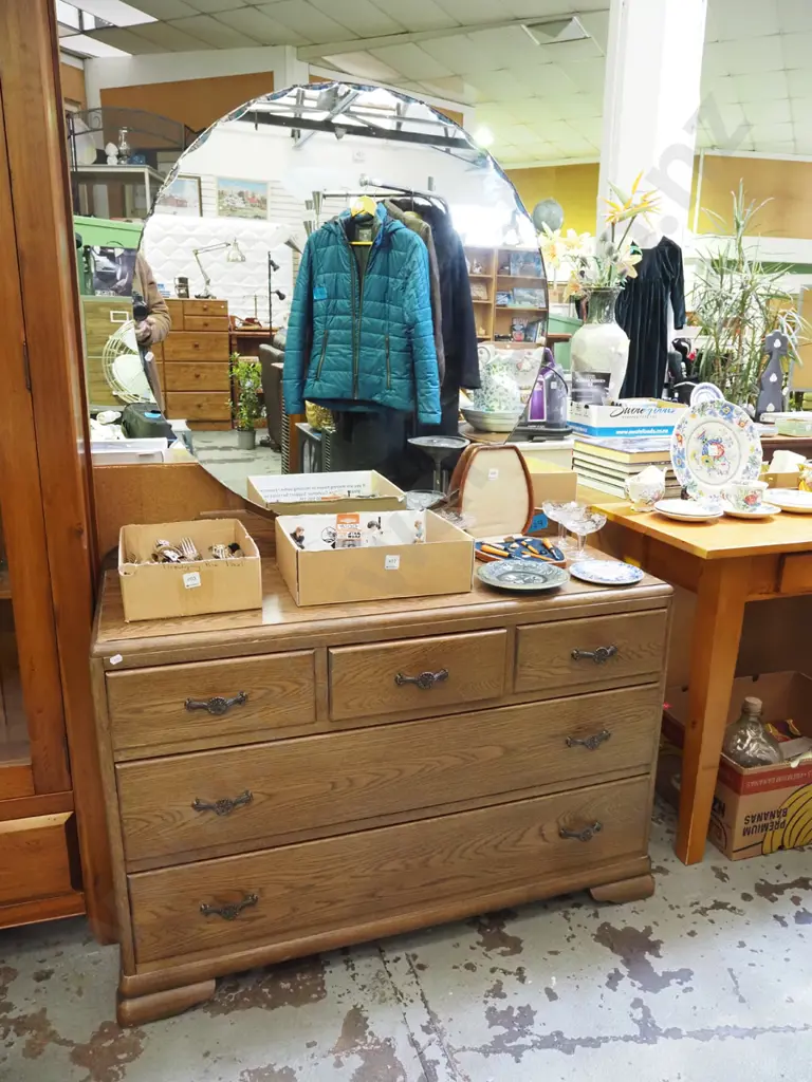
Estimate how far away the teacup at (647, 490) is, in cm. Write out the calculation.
Opposite edges: (645, 470), (645, 511)
Actual span ~ 10.5 cm
Span in pixels = 511 - 470 = 41 px
Focal length ~ 750 px
Distance = focal length * actual span / span in pixels = 750 * 10.5 / 41 = 192.1 cm
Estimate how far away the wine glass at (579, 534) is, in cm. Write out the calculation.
Opposite edges: (578, 504), (578, 559)
Actual span ~ 12.1 cm
Span in pixels = 559 - 504 = 55 px
Distance = focal length * actual span / span in pixels = 750 * 12.1 / 55 = 165.0 cm
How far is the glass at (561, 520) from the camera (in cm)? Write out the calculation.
Opposite edges: (573, 502), (573, 548)
Actual span ~ 10.8 cm
Span in pixels = 548 - 502 = 46 px
Distance = focal length * actual span / span in pixels = 750 * 10.8 / 46 = 176.1 cm
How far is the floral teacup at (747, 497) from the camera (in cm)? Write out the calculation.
Opposite edges: (723, 495), (763, 495)
Actual span ~ 10.0 cm
Span in pixels = 763 - 723 = 40 px
Distance = focal length * actual span / span in pixels = 750 * 10.0 / 40 = 187.5 cm
